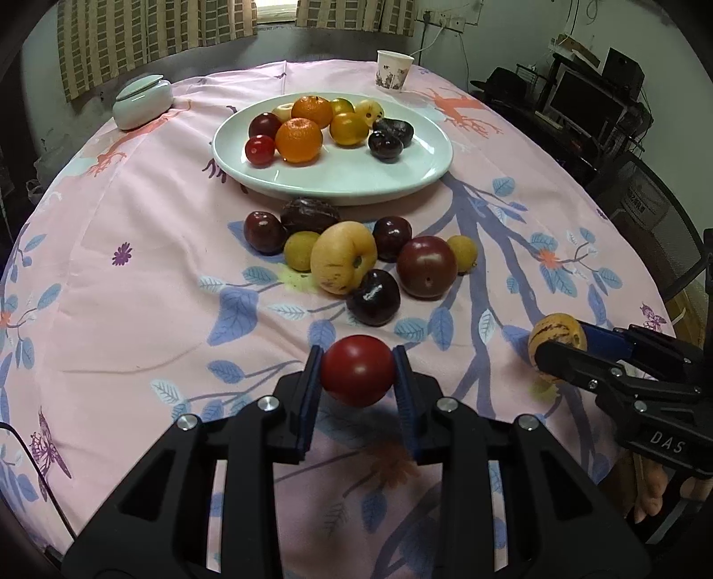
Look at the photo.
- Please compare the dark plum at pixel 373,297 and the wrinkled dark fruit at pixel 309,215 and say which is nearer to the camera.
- the dark plum
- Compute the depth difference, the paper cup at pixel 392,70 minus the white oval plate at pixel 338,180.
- ~15.8 cm
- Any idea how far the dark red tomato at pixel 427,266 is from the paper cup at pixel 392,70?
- ~45.8 cm
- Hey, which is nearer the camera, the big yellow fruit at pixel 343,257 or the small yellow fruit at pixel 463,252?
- the big yellow fruit
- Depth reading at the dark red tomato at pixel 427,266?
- ~16.2 cm
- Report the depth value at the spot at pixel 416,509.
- ~9.7 cm
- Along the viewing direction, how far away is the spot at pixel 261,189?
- ~19.4 cm
